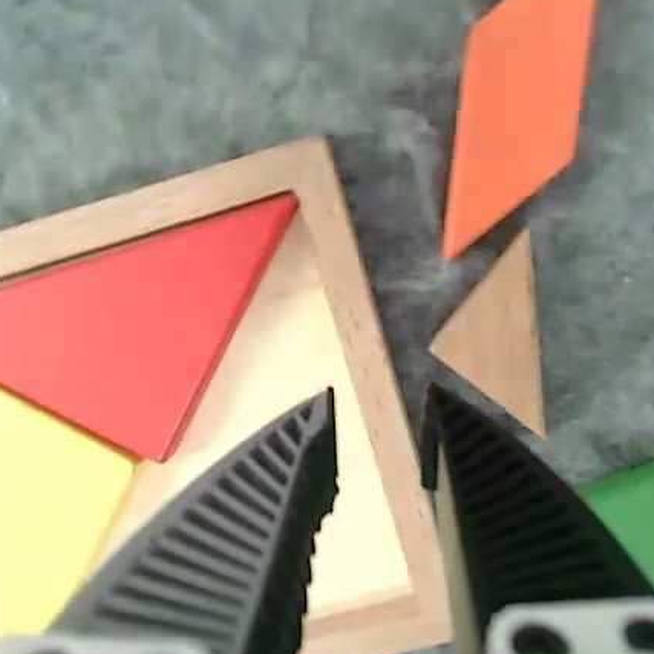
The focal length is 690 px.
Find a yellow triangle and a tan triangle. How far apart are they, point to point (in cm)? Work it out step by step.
Yellow triangle: pixel (28, 490), depth ~ 16.3 cm
Tan triangle: pixel (487, 342), depth ~ 15.7 cm
Offset across the image ~ 11.3 cm
Depth offset = 16.3 - 15.7 = 0.6 cm
Straight-line distance = sqrt(offset across the image**2 + depth offset**2) = sqrt(11.3**2 + 0.6**2) = 11.3 cm
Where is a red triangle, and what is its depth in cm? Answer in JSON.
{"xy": [109, 339], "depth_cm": 15.6}
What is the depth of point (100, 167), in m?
0.16
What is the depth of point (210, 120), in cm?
15.8
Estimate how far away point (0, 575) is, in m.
0.17
